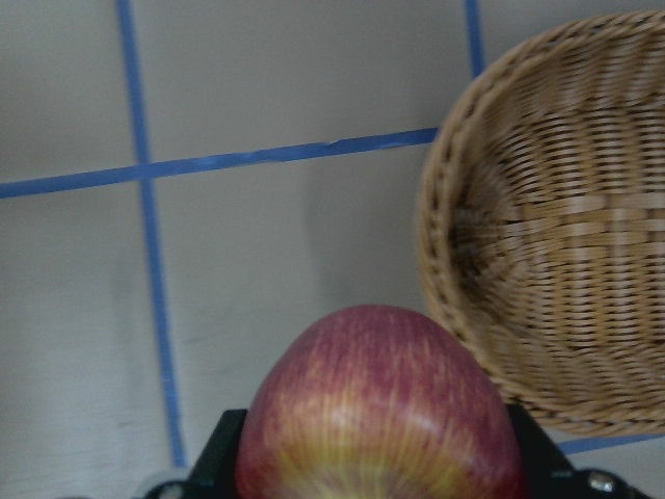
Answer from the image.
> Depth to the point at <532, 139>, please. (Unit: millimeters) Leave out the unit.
328
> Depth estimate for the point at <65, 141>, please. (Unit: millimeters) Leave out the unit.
319
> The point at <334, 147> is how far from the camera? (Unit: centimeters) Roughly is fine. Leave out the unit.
33
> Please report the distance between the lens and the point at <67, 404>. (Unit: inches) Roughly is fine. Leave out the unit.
13
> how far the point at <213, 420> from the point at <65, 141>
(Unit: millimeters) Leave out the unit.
212
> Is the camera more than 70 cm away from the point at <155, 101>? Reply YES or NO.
NO
